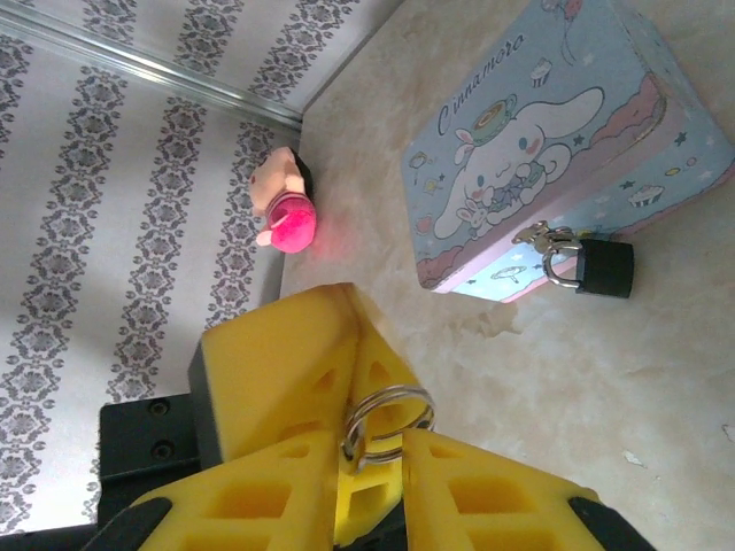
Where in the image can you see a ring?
[388, 416]

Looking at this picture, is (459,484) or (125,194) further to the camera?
(125,194)

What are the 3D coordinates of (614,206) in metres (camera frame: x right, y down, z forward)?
(0.130, -0.037, 0.236)

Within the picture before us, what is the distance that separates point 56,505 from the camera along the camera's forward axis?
0.657 m

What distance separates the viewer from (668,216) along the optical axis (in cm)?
24.7

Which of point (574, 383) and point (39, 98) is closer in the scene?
point (574, 383)

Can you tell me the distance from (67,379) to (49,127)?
1.306ft

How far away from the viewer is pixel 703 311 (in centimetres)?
22.4

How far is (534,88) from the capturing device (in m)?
0.248

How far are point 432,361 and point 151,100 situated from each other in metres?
0.706

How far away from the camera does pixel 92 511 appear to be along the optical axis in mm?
677

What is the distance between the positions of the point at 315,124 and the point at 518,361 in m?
0.612

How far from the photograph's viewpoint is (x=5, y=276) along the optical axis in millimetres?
657

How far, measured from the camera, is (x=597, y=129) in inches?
8.25

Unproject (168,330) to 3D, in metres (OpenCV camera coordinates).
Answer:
(-0.345, 0.094, 0.765)

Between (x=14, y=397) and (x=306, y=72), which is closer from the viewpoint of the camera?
(x=14, y=397)

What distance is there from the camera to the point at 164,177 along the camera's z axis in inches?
31.09

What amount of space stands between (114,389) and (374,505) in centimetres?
73.6
